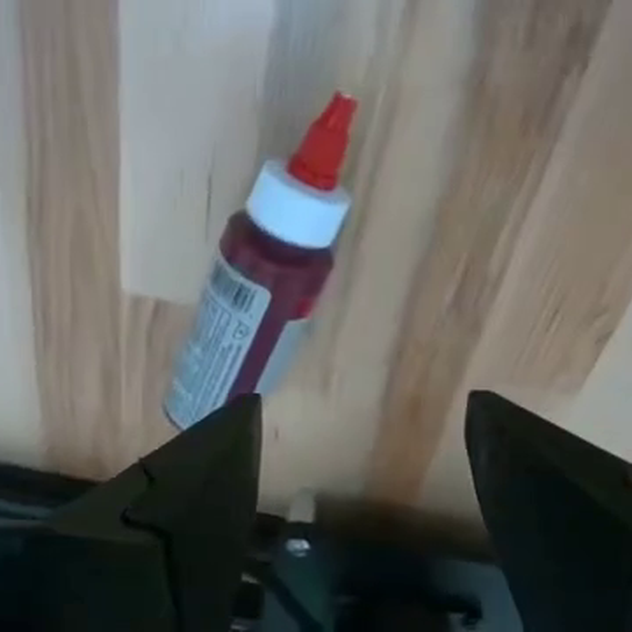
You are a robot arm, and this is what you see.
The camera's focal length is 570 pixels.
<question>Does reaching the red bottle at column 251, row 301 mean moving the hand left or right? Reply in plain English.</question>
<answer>The answer is left.</answer>
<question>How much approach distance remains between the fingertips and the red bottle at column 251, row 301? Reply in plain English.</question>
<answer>The red bottle at column 251, row 301 is 59mm ahead.</answer>
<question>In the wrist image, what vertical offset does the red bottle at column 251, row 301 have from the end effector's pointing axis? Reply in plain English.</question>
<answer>Roughly 5mm up.</answer>
